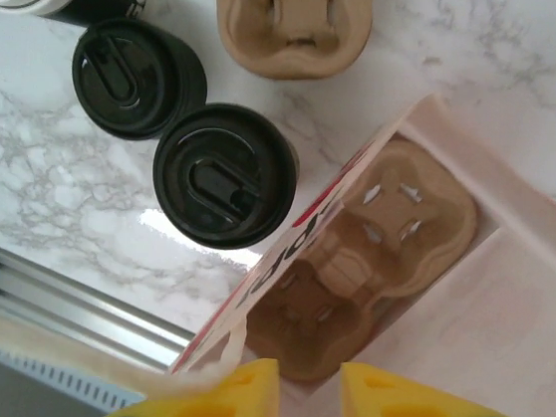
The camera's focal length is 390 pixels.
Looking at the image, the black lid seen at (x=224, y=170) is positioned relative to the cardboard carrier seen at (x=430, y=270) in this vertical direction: up.
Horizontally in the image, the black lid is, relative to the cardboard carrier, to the left.
